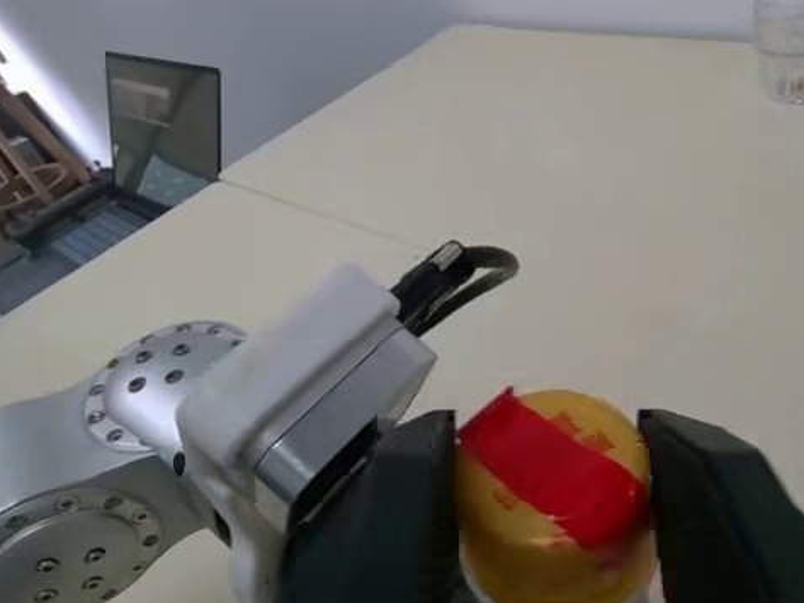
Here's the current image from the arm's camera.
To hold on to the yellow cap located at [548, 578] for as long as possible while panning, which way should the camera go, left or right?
Right

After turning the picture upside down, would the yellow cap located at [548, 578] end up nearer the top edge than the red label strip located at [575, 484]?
Yes

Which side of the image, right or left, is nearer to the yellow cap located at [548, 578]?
Right

